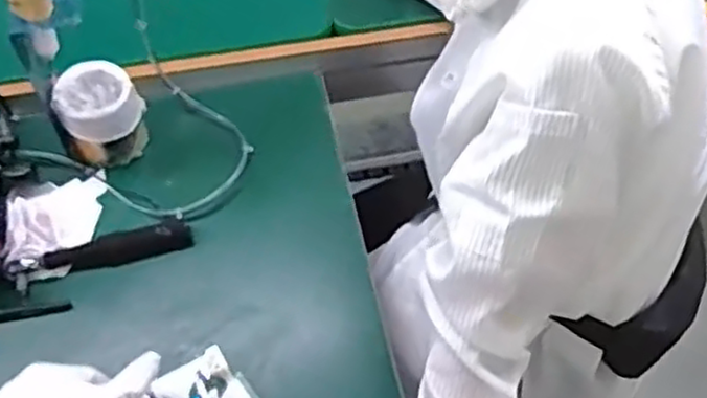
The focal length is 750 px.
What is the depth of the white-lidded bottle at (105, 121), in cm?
92.5
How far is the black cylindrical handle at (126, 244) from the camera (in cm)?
87.3
